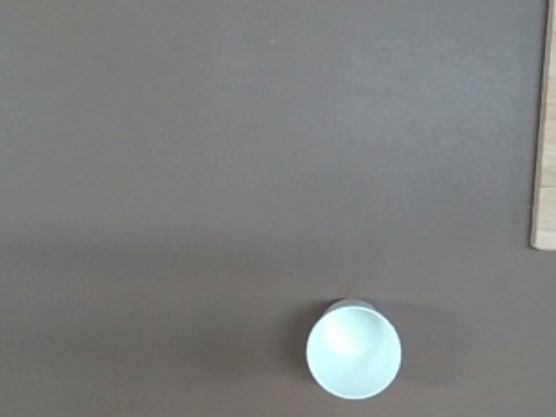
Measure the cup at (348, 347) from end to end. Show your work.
True span ≈ 7.5 cm
Edge pixels: (320, 319), (386, 385)
Span in pixels = √((386 − 320)² + (385 − 319)²) = 93 px
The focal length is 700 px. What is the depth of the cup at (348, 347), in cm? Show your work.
Depth = focal length × true span / span in pixels = 700 × 7.5 / 93 = 56.5 cm
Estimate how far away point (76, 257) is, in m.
0.64
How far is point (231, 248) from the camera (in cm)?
63.6
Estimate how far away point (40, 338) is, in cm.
65.4
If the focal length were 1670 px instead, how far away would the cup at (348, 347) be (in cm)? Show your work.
Depth = focal length × true span / span in pixels = 1670 × 7.5 / 93 = 134.7 cm
